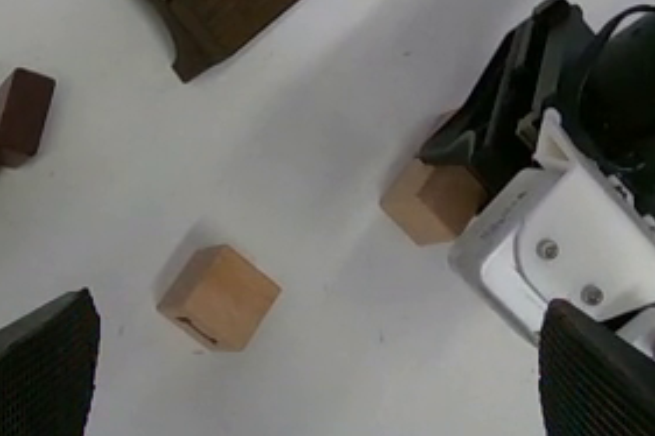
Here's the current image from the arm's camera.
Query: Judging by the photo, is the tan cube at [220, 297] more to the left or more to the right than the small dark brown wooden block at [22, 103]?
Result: right
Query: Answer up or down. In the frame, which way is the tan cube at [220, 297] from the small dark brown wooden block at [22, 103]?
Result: down
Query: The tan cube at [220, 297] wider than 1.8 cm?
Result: yes
